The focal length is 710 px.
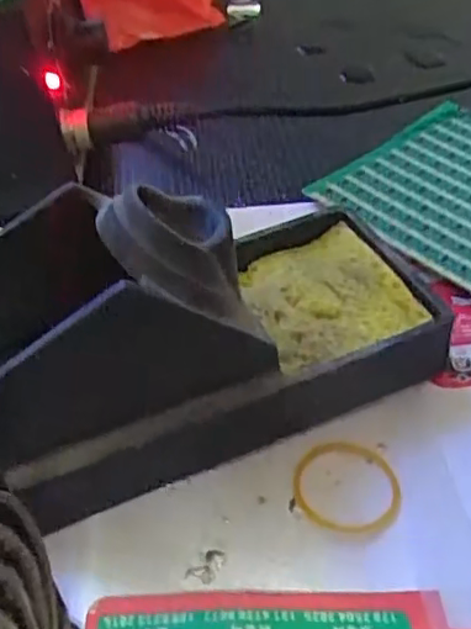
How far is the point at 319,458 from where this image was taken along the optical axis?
0.227 metres

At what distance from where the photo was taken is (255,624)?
0.602ft

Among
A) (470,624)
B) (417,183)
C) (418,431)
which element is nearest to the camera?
(470,624)

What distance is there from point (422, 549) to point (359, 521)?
0.019 metres

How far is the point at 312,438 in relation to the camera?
23.0 centimetres

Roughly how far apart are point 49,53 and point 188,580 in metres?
0.218

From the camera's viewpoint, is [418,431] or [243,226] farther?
[243,226]

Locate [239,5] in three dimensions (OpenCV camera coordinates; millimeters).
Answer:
(2, -192, 452)

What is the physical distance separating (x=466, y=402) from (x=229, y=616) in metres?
0.109

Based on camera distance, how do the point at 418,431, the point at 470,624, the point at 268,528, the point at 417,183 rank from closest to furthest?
the point at 470,624 → the point at 268,528 → the point at 418,431 → the point at 417,183

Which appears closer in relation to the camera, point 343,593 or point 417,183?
point 343,593

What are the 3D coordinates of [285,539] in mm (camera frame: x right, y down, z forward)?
(14, 65, 207)

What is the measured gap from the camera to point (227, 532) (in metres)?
0.208

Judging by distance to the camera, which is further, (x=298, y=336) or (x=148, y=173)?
(x=148, y=173)

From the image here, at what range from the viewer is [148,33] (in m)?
0.427

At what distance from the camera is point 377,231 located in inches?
11.41

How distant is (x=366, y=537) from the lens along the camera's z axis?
20.6 centimetres

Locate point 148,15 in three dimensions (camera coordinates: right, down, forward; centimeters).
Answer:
(-5.1, -17.5, 42.2)

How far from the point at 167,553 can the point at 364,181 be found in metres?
0.186

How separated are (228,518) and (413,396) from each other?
77 millimetres

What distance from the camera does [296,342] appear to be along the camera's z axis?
0.238 metres

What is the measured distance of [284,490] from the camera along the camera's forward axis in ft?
0.718
